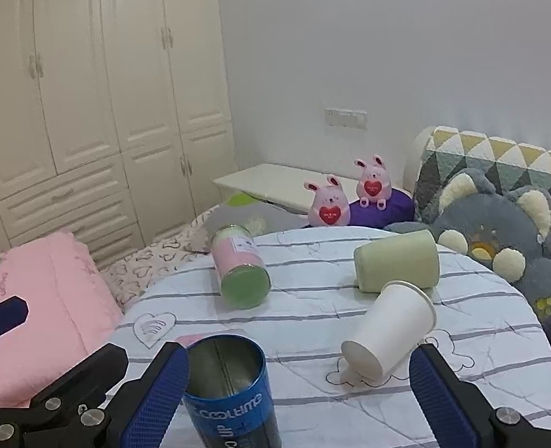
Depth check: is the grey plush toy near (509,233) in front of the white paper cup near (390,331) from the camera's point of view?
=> no
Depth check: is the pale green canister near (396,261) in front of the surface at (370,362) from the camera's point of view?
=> no
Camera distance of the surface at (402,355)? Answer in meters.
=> Estimated at 0.295 m.
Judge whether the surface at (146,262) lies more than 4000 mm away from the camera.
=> no
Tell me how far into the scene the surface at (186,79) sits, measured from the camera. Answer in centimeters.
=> Roughly 192.6 cm.
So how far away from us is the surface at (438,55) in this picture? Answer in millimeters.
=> The surface at (438,55) sits about 1067 mm away.
